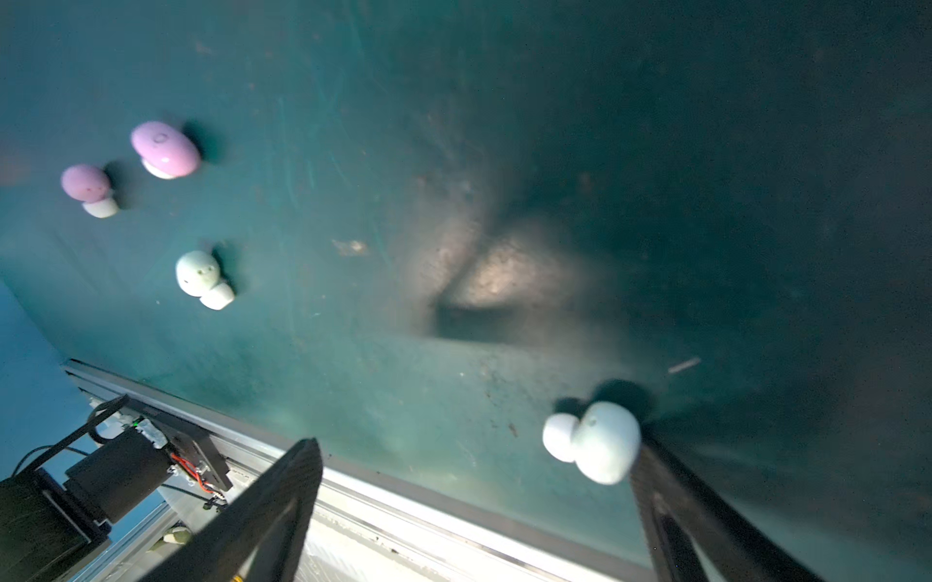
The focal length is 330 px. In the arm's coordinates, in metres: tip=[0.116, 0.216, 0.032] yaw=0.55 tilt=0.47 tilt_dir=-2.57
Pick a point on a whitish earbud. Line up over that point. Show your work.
Whitish earbud: at (597, 441)
Spot straight below the gripper: (495, 392)
Error right in the picture ≈ 0.033 m
Error up in the picture ≈ 0.010 m, after correcting for the viewing angle (in raw pixels, the point is below the landing spot)
Picture right, in the arm's axes = (cos(yaw), sin(yaw)) = (cos(0.55), sin(0.55)) = (0.853, 0.523)
Picture up, in the arm's axes = (-sin(yaw), cos(yaw)) = (-0.523, 0.853)
Move = error right * picture right + error up * picture up = 0.033 * (0.853, 0.523) + 0.010 * (-0.523, 0.853) = (0.023, 0.026) m
New position = tip + move = (0.116, 0.216) + (0.023, 0.026) = (0.139, 0.242) m
Distance to move = sqrt(0.023^2 + 0.026^2) = 0.035 m
Already lined up (within 0.02 m)? 0.035 >= 0.02, so no
